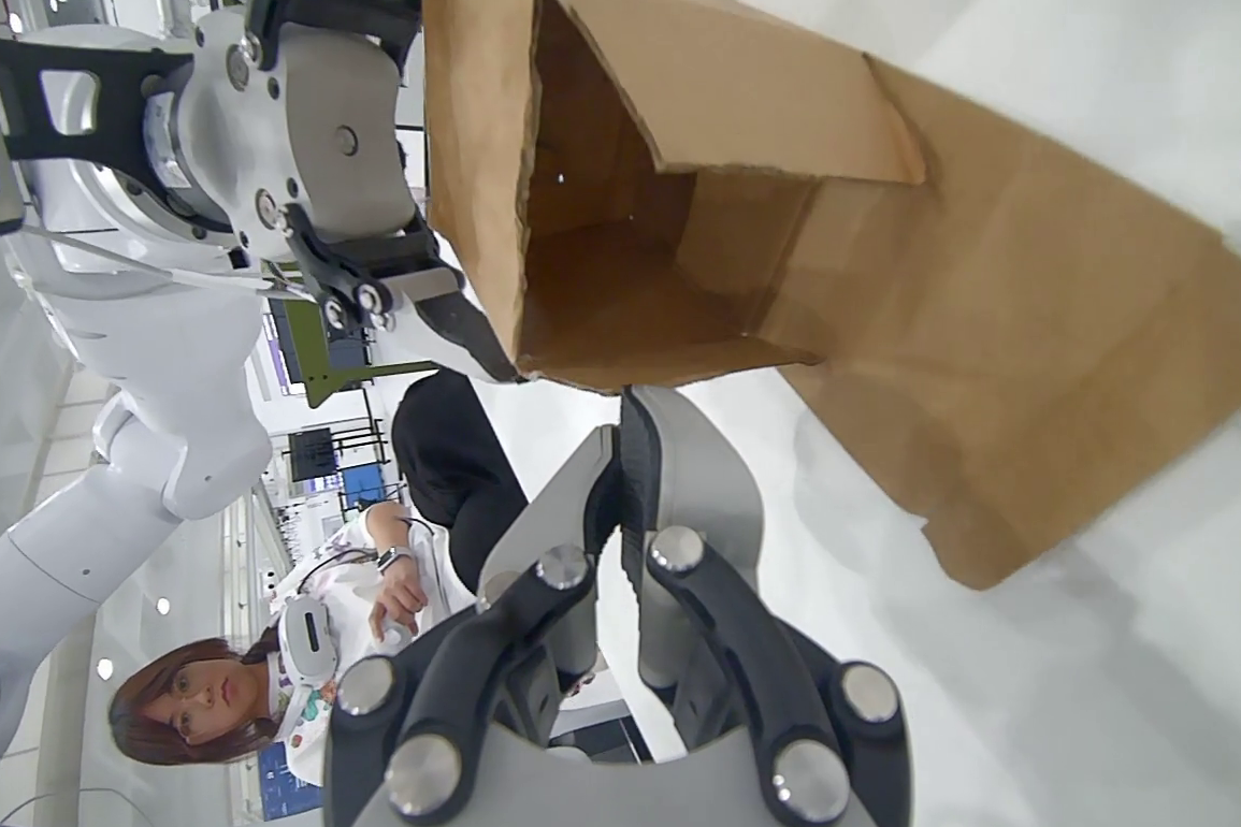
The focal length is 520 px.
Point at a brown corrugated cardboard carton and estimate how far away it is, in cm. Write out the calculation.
Pixel: (919, 323)
Edges: (427, 84), (1187, 448)
Apparent size = √((1187 − 427)² + (448 − 84)²) = 843 px
True size ≈ 17.6 cm
Distance from the camera = focal length × true size / apparent size = 520 × 17.6 / 843 = 10.9 cm
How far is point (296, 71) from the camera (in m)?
0.132
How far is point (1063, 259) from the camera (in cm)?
9.3
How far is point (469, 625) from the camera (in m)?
0.074
